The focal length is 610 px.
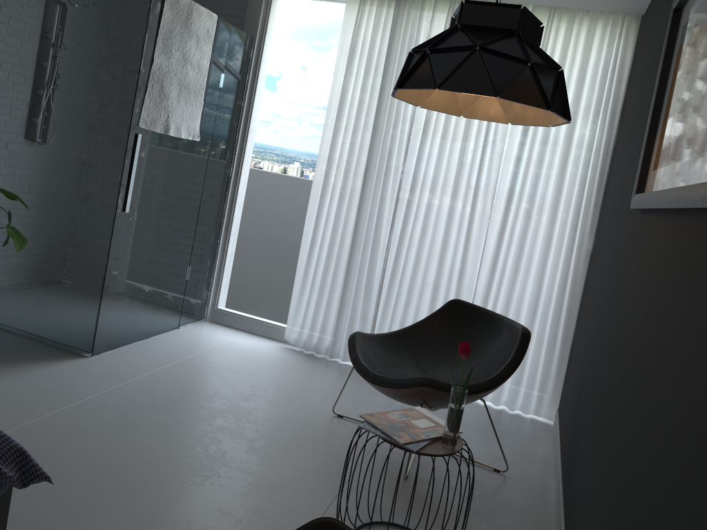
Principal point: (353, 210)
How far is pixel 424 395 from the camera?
106 inches

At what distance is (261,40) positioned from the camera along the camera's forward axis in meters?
4.40

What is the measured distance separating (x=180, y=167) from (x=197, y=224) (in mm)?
496

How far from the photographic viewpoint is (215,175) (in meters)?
4.26

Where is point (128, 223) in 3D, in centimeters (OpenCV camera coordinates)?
(-128, 7, 347)

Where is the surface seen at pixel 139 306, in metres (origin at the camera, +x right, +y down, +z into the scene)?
(-1.31, 0.59, 3.73)

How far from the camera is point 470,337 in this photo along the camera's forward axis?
130 inches

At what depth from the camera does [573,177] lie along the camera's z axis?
3.68 metres

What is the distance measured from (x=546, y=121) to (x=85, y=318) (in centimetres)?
268

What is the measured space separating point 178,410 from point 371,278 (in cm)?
157

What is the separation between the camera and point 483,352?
3195 millimetres

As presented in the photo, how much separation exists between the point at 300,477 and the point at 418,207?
1942mm

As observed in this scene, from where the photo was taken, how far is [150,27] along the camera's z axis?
10.9 feet

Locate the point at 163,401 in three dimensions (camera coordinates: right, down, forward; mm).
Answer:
(-937, 940, 3005)

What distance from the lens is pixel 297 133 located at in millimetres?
4377

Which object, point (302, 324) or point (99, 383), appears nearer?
point (99, 383)

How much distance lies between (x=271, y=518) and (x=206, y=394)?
3.63 feet

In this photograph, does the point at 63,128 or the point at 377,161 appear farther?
the point at 377,161

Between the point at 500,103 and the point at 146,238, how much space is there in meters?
2.32

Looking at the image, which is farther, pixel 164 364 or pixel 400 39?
pixel 400 39

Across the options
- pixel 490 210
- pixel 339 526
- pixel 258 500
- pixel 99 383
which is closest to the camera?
pixel 339 526

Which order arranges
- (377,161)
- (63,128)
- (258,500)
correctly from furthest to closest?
(377,161)
(63,128)
(258,500)

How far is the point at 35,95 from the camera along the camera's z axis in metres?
3.51
